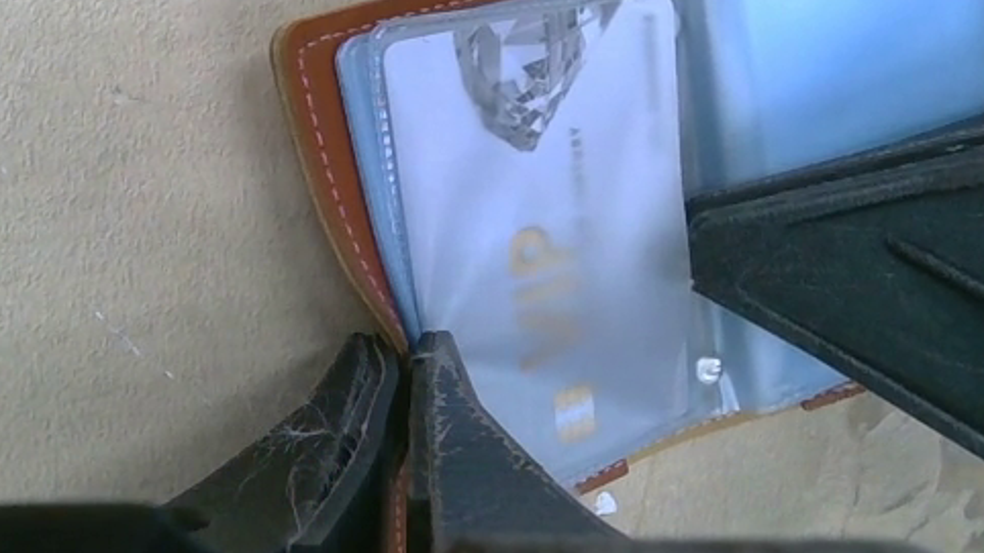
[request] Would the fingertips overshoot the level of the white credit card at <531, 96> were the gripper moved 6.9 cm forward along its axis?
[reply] yes
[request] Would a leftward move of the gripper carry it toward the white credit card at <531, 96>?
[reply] no
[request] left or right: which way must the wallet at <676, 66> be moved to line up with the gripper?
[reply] left
